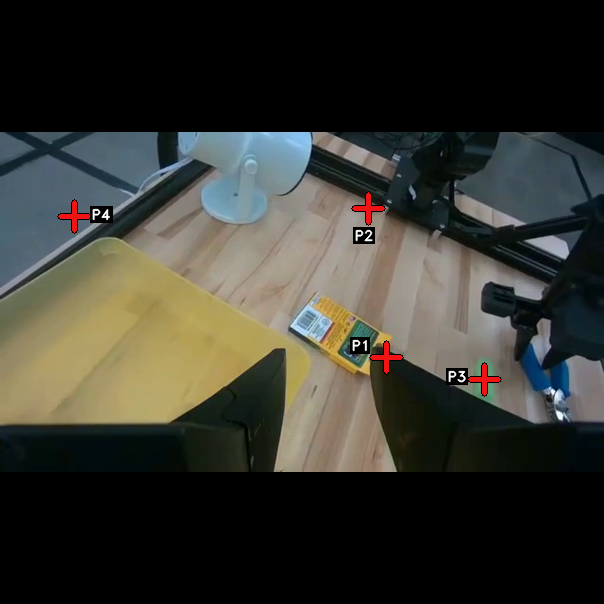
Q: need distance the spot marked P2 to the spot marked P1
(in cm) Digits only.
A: 53.8
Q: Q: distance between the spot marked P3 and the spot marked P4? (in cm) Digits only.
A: 187.0
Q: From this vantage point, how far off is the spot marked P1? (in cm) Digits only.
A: 9.5
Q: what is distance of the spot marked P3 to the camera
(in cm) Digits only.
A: 40.5
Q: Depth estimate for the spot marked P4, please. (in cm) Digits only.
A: 152.0
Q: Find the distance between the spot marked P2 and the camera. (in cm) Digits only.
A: 58.4
